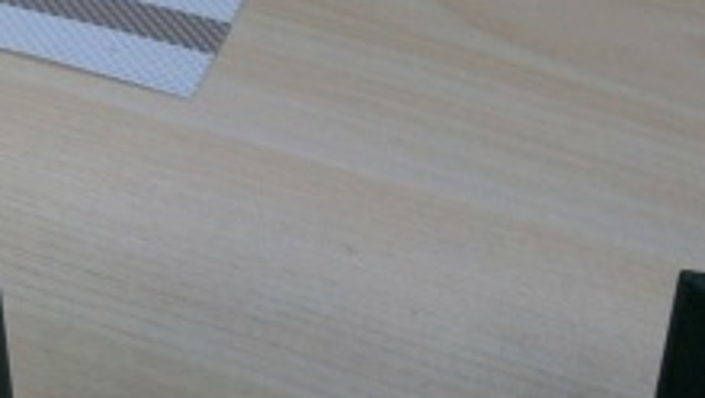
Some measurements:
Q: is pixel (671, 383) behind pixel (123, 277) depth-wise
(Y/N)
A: N
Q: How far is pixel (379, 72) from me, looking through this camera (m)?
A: 0.167 meters or so.
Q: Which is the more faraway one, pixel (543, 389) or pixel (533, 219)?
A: It would be pixel (533, 219).
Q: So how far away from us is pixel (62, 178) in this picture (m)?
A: The camera is 0.142 meters from pixel (62, 178).
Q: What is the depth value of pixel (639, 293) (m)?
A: Close to 0.140 meters.
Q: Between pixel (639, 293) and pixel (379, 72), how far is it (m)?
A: 0.073 meters or so.
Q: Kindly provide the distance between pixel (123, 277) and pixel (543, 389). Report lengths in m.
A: Straight line: 0.081 meters.
